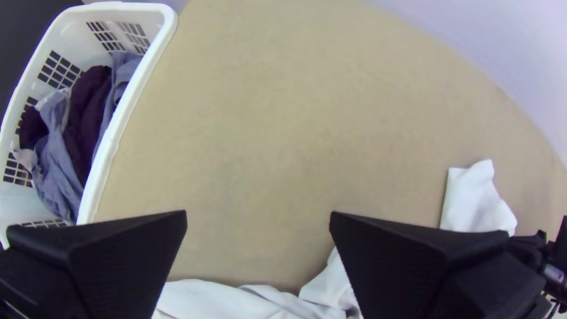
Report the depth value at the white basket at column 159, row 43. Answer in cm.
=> 27.8 centimetres
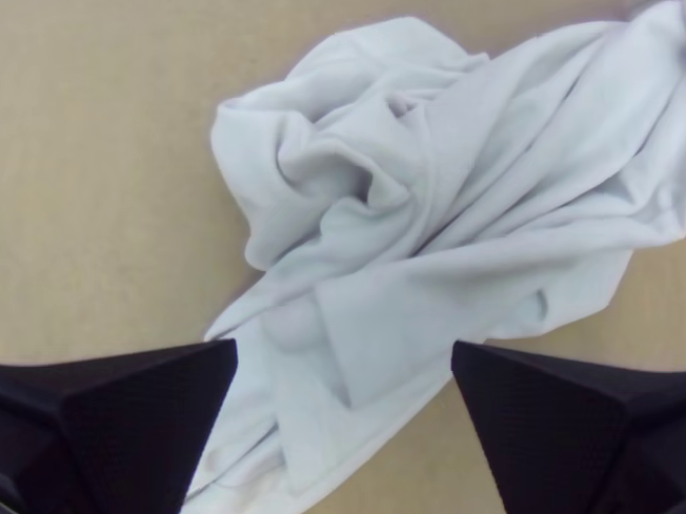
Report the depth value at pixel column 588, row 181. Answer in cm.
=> 16.0 centimetres
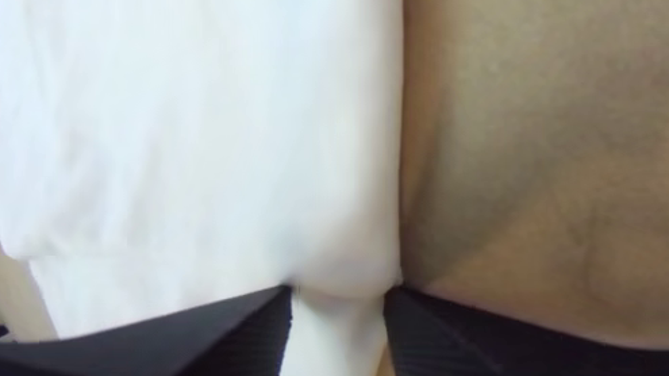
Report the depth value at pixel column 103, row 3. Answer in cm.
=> 14.2 centimetres
